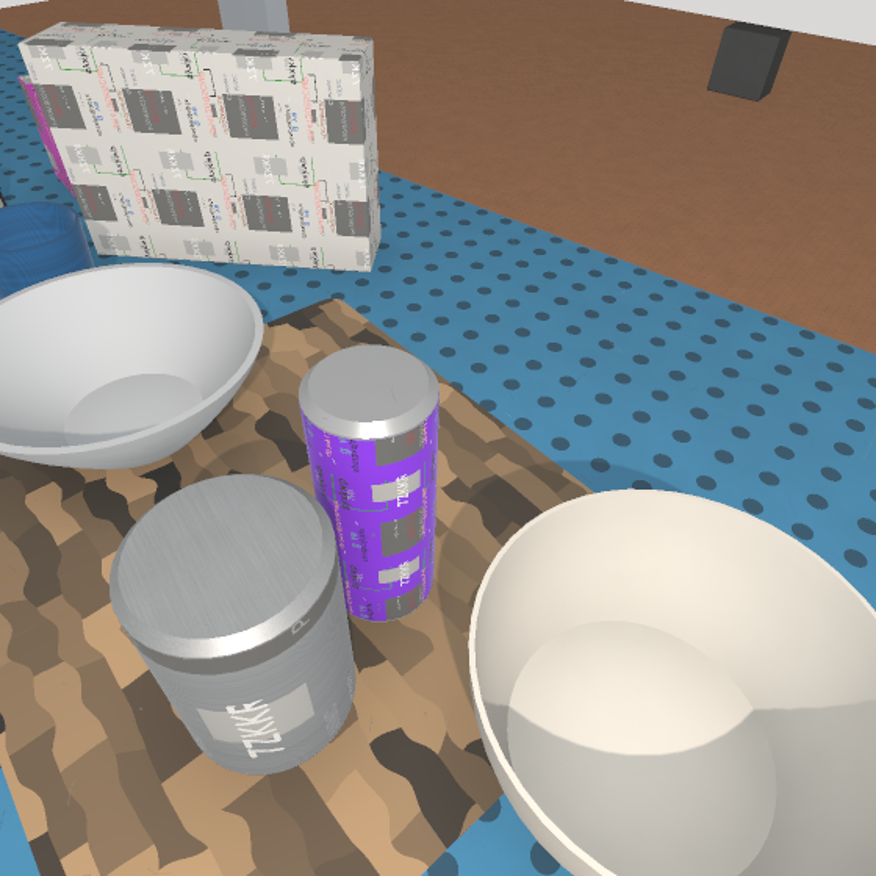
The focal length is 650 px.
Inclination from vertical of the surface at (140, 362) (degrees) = 42
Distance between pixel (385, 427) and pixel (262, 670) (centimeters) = 8.9
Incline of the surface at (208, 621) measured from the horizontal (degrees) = 0
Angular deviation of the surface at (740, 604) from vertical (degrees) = 16
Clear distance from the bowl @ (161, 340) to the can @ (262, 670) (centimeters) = 8.5
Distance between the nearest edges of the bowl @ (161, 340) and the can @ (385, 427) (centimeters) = 8.5
